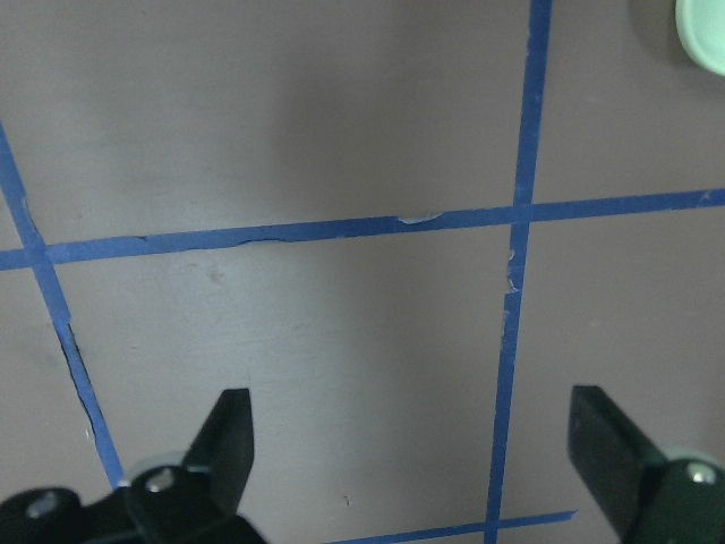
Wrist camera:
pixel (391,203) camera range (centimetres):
26.2
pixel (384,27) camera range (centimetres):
22.7
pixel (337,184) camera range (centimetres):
25.5
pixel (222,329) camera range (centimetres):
28.3
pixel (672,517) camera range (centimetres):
8.2
